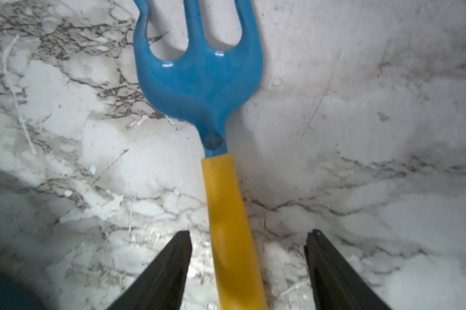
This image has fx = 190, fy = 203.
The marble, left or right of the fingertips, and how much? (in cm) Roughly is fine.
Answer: right 7 centimeters
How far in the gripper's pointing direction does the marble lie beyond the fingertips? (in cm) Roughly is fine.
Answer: 4 centimeters
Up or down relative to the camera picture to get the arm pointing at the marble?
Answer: up
